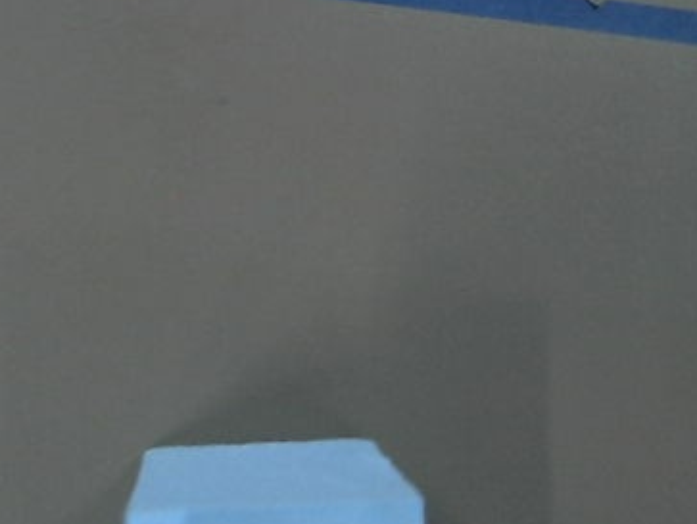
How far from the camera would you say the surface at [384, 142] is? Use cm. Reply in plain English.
The range from the camera to the surface at [384, 142] is 24.6 centimetres.
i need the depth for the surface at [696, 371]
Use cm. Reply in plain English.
Seen from the camera, the surface at [696, 371] lies at a depth of 25.9 centimetres.
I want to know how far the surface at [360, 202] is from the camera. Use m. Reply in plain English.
Seen from the camera, the surface at [360, 202] lies at a depth of 0.245 metres.
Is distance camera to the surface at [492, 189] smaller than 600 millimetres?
yes
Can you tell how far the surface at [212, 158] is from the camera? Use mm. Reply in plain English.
The depth of the surface at [212, 158] is 238 millimetres.
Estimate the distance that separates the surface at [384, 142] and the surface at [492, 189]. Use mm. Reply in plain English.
The surface at [492, 189] lies at a distance from the surface at [384, 142] of about 32 millimetres.
